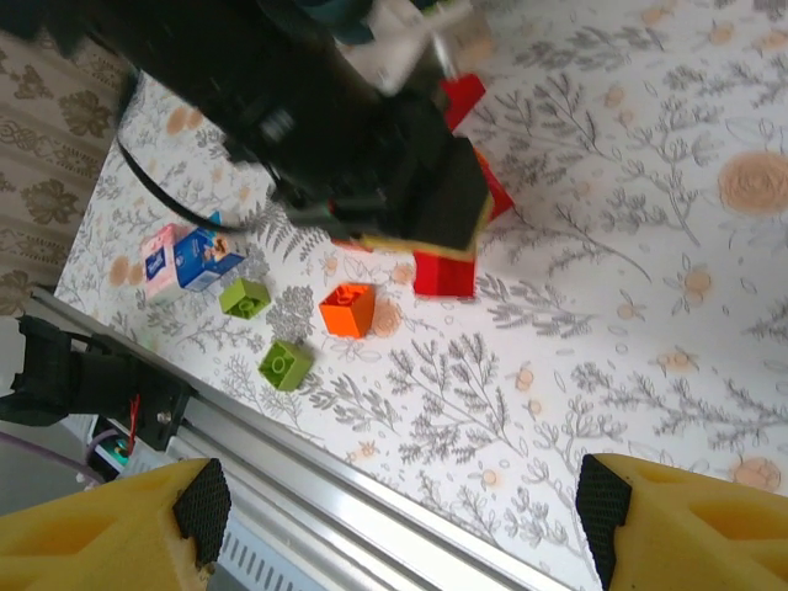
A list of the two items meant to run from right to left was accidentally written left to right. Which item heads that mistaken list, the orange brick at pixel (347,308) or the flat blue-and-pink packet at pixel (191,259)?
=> The flat blue-and-pink packet.
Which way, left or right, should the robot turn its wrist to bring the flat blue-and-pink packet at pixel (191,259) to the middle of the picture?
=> Left.
